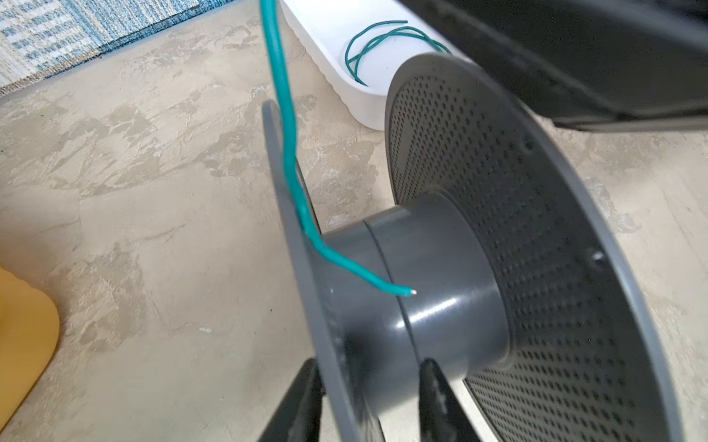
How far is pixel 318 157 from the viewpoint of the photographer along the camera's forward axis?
313 mm

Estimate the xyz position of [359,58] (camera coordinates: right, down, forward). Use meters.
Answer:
(0.007, -0.170, 0.347)

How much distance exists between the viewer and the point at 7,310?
0.725 feet

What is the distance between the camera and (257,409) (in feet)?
0.792

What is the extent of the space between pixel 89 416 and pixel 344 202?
0.760 ft

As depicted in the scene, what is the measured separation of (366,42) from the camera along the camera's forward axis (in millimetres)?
359

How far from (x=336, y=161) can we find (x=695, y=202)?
329 mm

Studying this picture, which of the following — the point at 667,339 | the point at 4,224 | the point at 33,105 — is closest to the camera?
the point at 667,339

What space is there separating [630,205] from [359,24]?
33.3 centimetres

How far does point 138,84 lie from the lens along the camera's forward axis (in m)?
0.360

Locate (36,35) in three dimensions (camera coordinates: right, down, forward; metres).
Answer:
(-0.352, -0.194, 0.364)

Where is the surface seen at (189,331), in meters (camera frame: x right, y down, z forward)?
(-0.125, 0.078, 0.263)

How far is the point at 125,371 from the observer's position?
25.6 centimetres

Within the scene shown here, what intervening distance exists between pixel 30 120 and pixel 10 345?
24.7 centimetres

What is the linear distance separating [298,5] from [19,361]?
0.393m

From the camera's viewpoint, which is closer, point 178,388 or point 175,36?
point 178,388

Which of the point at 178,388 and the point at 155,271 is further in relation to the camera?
the point at 155,271

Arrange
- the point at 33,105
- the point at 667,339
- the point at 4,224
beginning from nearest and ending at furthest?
1. the point at 667,339
2. the point at 4,224
3. the point at 33,105

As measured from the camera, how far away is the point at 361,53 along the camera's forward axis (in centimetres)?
34.9

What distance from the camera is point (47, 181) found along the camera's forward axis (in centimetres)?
32.1

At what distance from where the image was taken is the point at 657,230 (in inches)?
10.52

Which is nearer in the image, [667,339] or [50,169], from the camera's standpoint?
[667,339]

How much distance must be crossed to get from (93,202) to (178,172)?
76 millimetres
